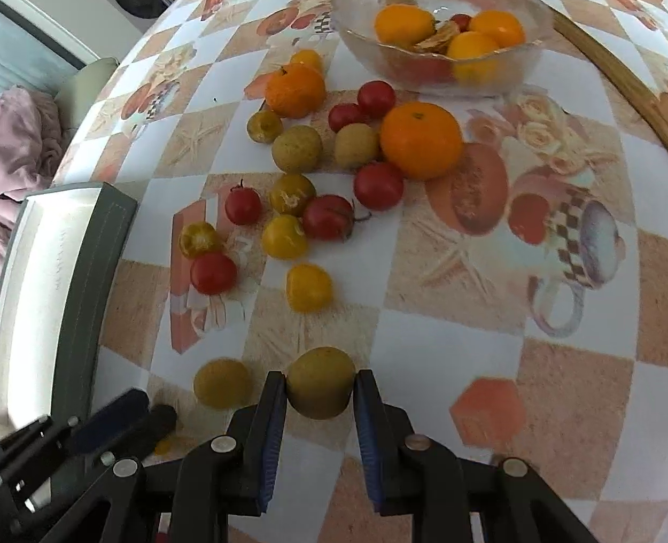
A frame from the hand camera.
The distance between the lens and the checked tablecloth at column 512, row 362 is 120 mm.
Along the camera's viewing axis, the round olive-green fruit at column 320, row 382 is 108 mm out.
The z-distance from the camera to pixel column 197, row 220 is 192 mm.
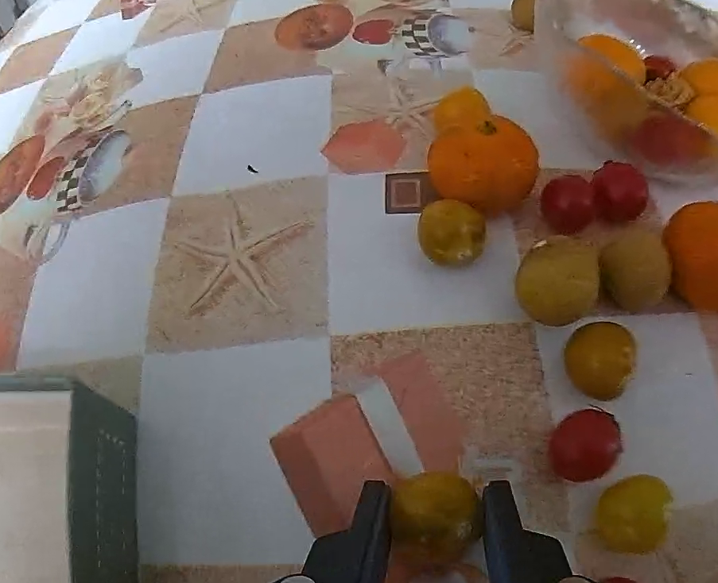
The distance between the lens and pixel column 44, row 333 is 161 mm.
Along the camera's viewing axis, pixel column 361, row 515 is 100 mm out.
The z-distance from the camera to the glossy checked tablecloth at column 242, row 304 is 158 mm.
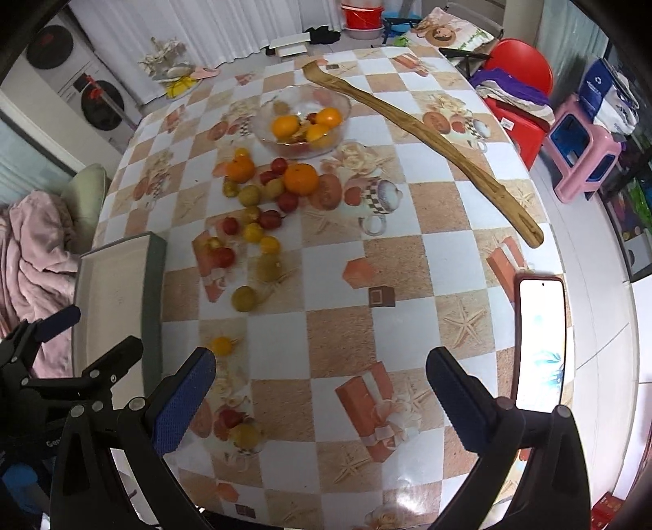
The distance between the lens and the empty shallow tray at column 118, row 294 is 291 mm.
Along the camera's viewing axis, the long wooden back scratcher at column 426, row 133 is 269 mm out.
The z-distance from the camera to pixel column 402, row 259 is 243 mm.
